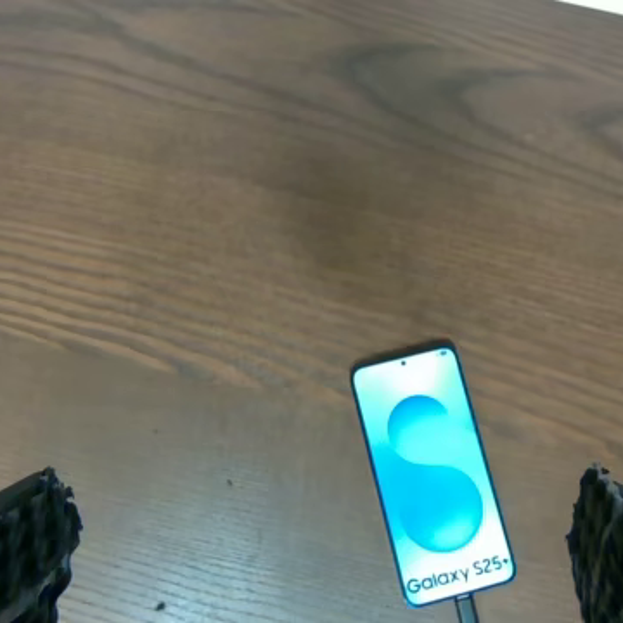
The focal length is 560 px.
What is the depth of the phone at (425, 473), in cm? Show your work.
True span ≈ 7.3 cm
Endpoints: (377, 486), (484, 459)
Span in pixels = √((484 − 377)² + (486 − 459)²) = 110 px
Distance = focal length × true span ÷ span in pixels = 560 × 7.3 ÷ 110 = 37.2 cm
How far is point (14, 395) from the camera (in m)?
0.372
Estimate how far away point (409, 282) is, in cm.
40.0
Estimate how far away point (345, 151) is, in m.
0.416
